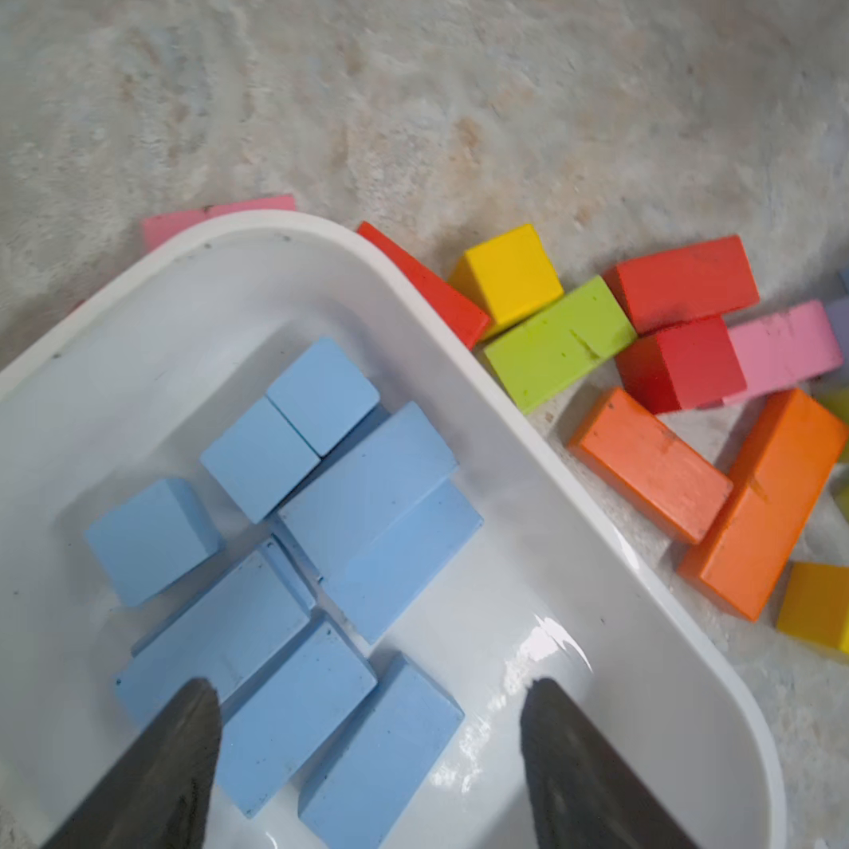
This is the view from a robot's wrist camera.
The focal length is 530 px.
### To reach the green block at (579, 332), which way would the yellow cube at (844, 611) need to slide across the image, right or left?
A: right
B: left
B

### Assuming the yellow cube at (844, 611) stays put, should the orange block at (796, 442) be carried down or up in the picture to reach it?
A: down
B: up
A

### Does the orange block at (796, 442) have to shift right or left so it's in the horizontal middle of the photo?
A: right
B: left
B

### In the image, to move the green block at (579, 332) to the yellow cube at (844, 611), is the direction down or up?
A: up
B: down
B

